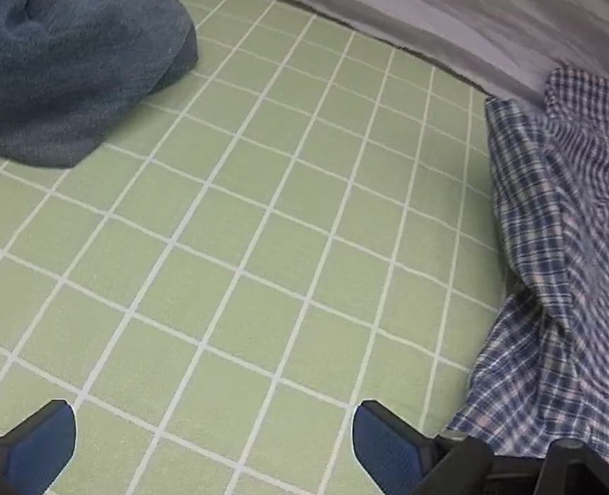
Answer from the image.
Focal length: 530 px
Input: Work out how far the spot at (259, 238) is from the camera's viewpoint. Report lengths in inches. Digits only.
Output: 11.3
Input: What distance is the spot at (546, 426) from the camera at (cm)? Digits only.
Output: 24.1
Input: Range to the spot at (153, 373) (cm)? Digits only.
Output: 22.8
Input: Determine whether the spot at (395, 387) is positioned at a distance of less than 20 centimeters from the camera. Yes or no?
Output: no
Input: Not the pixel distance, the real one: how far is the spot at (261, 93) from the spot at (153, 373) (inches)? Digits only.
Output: 8.5
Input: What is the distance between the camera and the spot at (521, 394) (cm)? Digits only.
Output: 25.4
